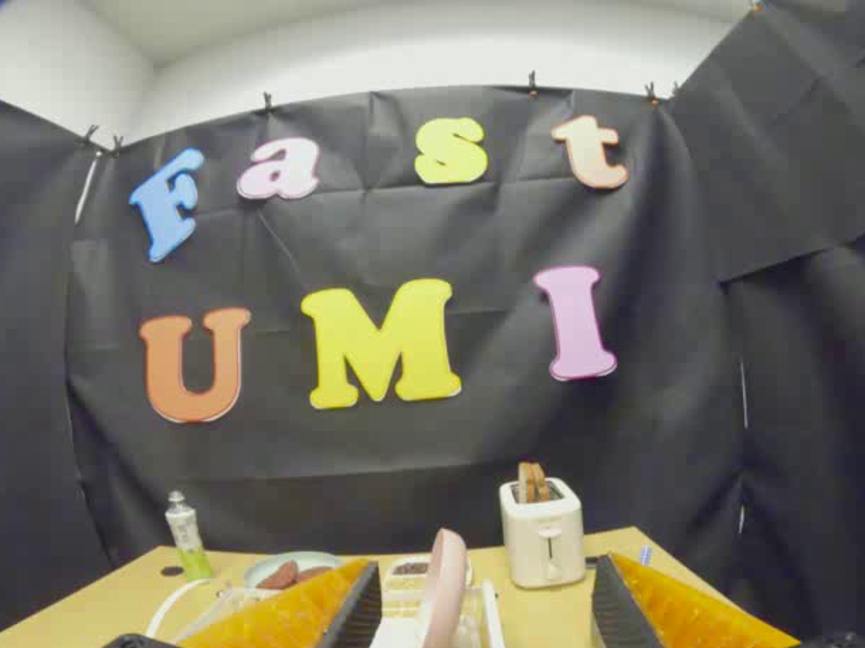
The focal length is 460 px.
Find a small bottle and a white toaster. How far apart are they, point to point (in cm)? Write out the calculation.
Small bottle: pixel (187, 533), depth ≈ 67.4 cm
White toaster: pixel (543, 533), depth ≈ 69.9 cm
Difference in the image plane ≈ 65.9 cm
Depth difference = 69.9 - 67.4 = 2.5 cm
Straight-line distance = √(difference in the image plane² + depth difference²) = √(65.9² + 2.5²) = 65.9 cm
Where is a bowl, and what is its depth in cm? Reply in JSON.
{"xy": [291, 567], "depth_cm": 78.4}
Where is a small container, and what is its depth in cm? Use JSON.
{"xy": [410, 567], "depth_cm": 82.7}
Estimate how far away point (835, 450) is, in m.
0.735
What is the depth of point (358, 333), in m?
1.021
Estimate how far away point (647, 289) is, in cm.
111.2
